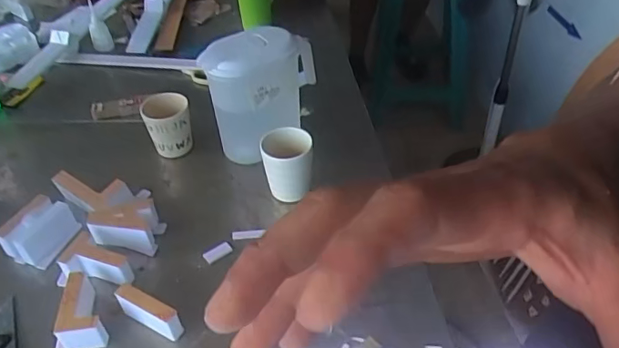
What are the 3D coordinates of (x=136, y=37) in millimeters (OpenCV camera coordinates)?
(-406, -321, 1235)

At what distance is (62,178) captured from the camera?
0.794 metres

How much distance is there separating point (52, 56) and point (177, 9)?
0.319m

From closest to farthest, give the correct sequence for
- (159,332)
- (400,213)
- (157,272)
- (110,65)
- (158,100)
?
(400,213), (159,332), (157,272), (158,100), (110,65)

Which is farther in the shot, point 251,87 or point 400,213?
point 251,87

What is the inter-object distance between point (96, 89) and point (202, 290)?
70.3 centimetres

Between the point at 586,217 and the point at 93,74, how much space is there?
118.3 centimetres

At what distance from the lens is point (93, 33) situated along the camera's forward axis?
3.934 ft

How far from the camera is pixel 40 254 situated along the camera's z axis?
0.723m

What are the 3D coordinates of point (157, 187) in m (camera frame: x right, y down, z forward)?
(-0.245, 0.021, 0.843)

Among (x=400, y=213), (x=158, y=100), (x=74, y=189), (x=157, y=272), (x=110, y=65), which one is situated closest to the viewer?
(x=400, y=213)

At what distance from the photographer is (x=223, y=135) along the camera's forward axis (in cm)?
82.6

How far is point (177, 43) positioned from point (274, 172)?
625mm

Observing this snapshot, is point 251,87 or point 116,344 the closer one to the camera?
point 116,344

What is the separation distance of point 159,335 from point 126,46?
0.825 m

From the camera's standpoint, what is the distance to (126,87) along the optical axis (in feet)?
3.809

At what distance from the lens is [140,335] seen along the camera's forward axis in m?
0.632

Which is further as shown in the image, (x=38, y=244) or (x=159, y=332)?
(x=38, y=244)

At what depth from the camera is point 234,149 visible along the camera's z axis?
2.753 feet

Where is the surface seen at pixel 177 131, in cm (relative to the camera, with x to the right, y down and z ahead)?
(-21.3, -6.9, 84.9)

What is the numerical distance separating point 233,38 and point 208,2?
70.1cm

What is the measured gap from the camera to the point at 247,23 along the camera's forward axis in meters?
1.215

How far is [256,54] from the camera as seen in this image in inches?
29.59
